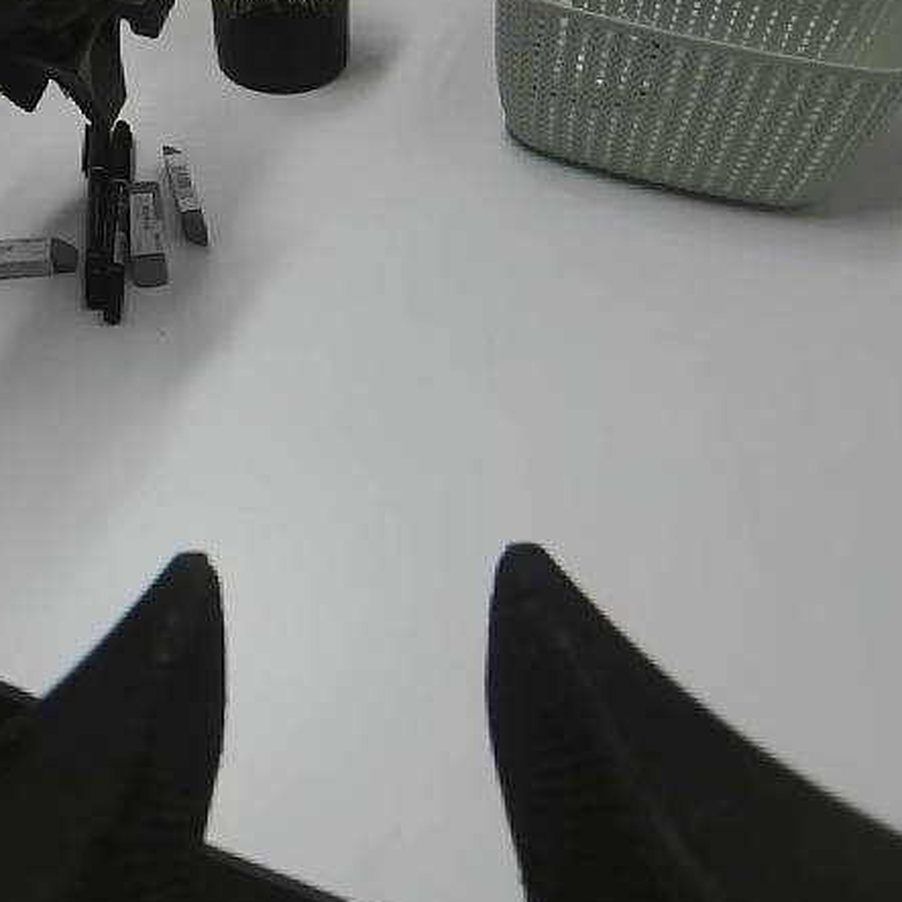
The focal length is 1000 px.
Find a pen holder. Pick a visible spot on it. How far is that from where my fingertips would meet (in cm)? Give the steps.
Where the fingertips would meet: pixel (363, 630), depth ≈ 12.1 cm
Pen holder: pixel (277, 19), depth ≈ 52.5 cm
Ahead = object depth − fingertip depth = 52.5 − 12.1 = 40.4 cm
Right of the fingertips ≈ -4.9 cm
Down from the fingertips ≈ -23.6 cm
Straight-line distance = √(ahead² + right² + down²) = √(40.4² + (-4.9)² + (-23.6)²) = 47.0 cm
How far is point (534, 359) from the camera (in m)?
0.438
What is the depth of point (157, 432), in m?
0.408
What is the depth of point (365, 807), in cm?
32.0
